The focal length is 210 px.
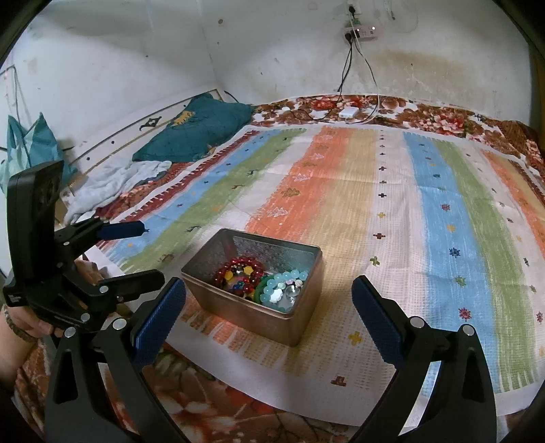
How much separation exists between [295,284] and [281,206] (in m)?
0.19

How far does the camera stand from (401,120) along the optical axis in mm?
690

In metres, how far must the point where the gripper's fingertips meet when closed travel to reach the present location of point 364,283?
0.06

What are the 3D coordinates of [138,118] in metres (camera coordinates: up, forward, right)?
(0.534, 0.806, -0.679)

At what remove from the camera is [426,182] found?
368 millimetres

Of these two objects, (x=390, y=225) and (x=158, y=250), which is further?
(x=158, y=250)

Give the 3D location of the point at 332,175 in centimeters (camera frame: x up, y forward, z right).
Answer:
(11.3, 46.7, 14.3)

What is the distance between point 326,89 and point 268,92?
14.72 inches

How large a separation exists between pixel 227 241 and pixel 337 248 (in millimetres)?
159

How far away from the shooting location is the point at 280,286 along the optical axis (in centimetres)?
25.7

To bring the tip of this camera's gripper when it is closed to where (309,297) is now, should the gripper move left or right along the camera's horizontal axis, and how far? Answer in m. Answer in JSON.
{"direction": "right", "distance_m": 0.036}

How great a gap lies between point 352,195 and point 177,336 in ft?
1.26

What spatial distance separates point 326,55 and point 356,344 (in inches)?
47.78

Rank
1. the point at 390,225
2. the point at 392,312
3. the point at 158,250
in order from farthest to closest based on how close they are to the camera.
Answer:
the point at 158,250 → the point at 390,225 → the point at 392,312

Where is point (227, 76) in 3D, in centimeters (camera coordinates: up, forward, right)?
(99.4, 113.7, -30.0)

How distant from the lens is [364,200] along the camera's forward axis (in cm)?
37.4

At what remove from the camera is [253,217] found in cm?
39.7

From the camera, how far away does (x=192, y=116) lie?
0.94 m

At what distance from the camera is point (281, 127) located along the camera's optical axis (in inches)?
33.69

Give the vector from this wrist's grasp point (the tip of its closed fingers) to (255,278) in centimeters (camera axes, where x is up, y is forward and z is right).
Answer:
(-3.4, 13.6, -2.2)

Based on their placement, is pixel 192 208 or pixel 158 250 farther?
pixel 192 208

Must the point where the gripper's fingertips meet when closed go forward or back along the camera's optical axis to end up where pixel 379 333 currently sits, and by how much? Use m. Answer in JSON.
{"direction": "back", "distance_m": 0.056}

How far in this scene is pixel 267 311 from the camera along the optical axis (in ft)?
0.56

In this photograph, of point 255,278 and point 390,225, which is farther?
point 390,225

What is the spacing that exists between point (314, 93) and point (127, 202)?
107.3 cm

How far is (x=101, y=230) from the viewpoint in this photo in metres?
0.17

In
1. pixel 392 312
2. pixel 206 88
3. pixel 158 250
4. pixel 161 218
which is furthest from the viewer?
pixel 206 88
